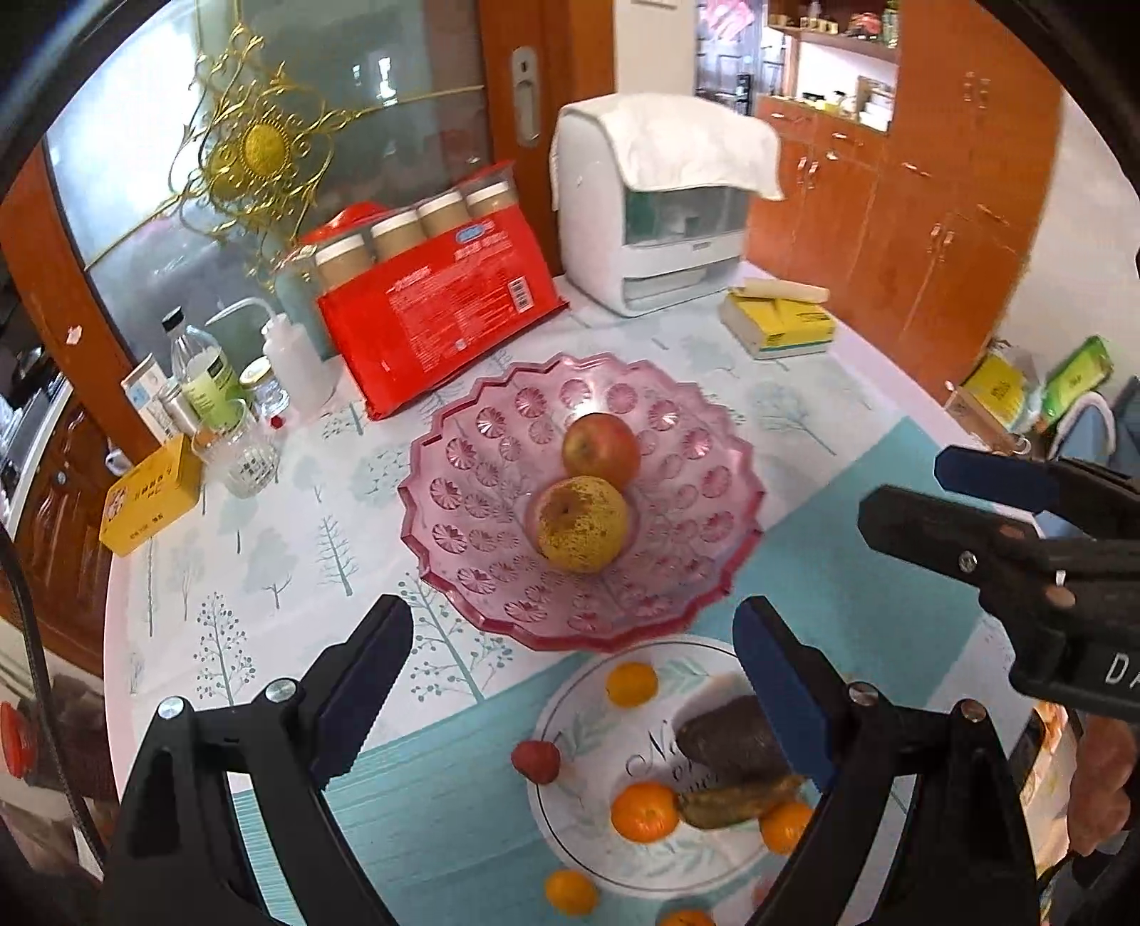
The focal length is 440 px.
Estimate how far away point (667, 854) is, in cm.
21.3
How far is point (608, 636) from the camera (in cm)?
25.1
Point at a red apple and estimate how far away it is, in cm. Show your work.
Pixel: (600, 449)
Edge pixels: (564, 438), (641, 460)
Size in the image = √((641 - 564)² + (460 - 438)²) = 80 px
True size ≈ 6.7 cm
Depth = focal length × true size / size in the image = 440 × 6.7 / 80 = 36.9 cm
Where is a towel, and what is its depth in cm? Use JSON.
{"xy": [680, 149], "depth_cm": 37.5}
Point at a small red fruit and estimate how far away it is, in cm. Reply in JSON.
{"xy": [535, 759], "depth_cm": 23.9}
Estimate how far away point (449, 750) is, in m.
0.265
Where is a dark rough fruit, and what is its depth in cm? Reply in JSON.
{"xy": [727, 738], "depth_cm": 22.9}
